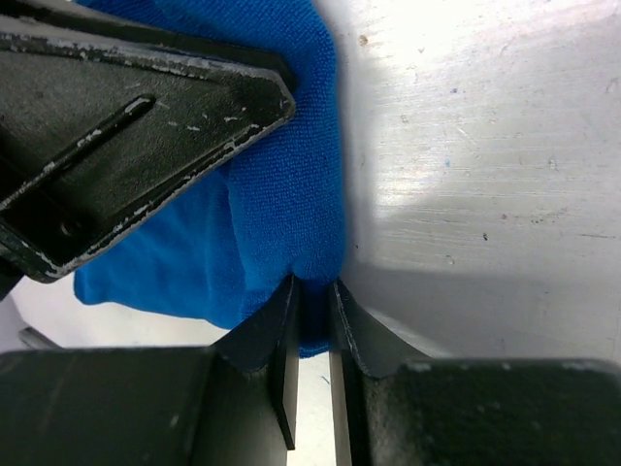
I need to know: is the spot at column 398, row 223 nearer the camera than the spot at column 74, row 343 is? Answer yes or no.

yes

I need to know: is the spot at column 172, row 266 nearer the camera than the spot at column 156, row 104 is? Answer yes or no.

no

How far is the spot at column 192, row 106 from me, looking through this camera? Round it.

4 inches

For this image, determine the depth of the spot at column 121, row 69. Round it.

4 inches

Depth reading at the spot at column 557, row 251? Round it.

4 inches

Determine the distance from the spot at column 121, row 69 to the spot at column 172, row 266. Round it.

6 inches

